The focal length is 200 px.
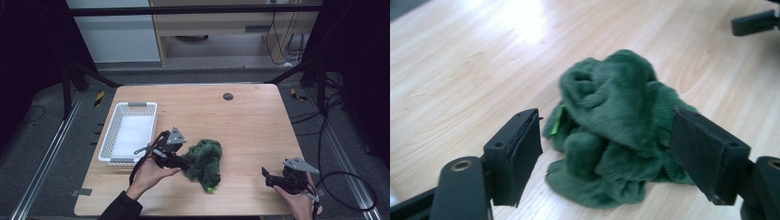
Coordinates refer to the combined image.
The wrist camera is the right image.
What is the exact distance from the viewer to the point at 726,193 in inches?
2.74

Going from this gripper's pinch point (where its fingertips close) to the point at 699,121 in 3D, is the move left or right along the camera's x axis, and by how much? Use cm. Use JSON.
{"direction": "right", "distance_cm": 3.8}

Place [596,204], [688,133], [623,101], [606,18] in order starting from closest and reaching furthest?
[688,133]
[623,101]
[596,204]
[606,18]

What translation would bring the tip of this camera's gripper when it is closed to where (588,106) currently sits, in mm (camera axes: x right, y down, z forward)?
(-7, -10, 66)

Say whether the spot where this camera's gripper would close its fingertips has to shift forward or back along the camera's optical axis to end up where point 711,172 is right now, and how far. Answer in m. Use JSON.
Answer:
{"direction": "back", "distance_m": 0.042}

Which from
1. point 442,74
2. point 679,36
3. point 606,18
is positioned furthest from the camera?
point 606,18

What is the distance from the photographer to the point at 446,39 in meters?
0.323

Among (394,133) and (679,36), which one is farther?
(679,36)

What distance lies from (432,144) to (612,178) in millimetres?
219

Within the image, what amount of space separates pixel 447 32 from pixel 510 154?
36.4 centimetres

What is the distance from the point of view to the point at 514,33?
0.325 m

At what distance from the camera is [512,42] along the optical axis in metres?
0.316

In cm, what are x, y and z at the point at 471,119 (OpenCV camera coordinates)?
(-14.6, 1.2, 25.4)

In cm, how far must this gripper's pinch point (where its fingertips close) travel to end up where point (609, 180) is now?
8.8

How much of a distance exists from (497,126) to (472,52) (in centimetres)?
14.2

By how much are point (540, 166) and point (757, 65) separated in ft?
1.074

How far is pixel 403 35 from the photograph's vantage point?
33.1 cm

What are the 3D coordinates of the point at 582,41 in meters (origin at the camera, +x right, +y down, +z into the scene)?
(-0.004, -0.108, 0.313)

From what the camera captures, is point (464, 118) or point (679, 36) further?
point (679, 36)

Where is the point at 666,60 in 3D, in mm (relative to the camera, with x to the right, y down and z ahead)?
(119, -74, 292)

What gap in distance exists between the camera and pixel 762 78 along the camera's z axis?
0.272 metres

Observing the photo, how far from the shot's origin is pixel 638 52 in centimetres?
29.9

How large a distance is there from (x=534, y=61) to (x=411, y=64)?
189 millimetres

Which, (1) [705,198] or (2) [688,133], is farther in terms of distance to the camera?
(1) [705,198]

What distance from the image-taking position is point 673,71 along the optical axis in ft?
0.924

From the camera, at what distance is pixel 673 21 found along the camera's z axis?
12.94 inches

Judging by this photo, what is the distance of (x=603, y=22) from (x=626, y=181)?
10.17 inches
